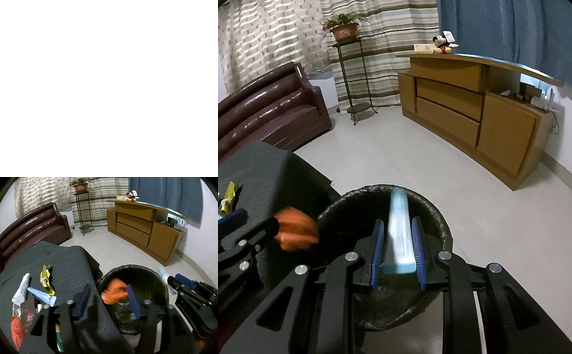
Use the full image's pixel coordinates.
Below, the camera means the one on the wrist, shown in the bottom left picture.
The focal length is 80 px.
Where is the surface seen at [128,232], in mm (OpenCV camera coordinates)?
(289, -504, 1216)

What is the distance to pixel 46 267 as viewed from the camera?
185 mm

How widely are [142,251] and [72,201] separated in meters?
1.941

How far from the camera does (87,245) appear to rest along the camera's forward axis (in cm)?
134.3

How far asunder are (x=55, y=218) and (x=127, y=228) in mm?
1581

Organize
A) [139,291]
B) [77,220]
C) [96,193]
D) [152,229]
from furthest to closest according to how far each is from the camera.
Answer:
[77,220] > [96,193] > [152,229] > [139,291]

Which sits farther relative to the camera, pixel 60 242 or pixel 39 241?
pixel 60 242

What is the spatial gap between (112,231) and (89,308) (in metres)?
1.631

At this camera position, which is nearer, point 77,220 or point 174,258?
point 174,258

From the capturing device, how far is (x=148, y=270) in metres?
0.282

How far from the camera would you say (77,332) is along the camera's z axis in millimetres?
86

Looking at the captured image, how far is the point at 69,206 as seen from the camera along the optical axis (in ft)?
5.001

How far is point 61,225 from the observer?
1.362 metres

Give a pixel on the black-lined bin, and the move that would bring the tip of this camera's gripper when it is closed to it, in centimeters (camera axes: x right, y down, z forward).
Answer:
(136,269), offset (10.1, -1.8, 17.5)

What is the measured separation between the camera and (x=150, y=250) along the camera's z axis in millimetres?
1023

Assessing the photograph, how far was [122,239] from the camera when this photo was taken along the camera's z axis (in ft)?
4.654

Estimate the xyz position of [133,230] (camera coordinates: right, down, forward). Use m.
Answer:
(0.341, -0.497, 1.091)
